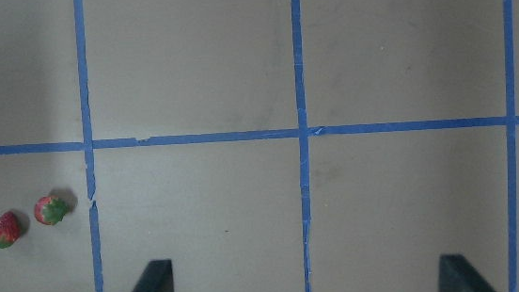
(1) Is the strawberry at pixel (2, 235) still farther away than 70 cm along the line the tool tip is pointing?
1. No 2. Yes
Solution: 1
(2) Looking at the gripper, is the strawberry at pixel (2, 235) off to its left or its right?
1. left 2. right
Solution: 1
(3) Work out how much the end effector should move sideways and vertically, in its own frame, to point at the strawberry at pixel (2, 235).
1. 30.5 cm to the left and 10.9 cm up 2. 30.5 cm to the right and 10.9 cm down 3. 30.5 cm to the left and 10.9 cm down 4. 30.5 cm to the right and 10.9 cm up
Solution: 3
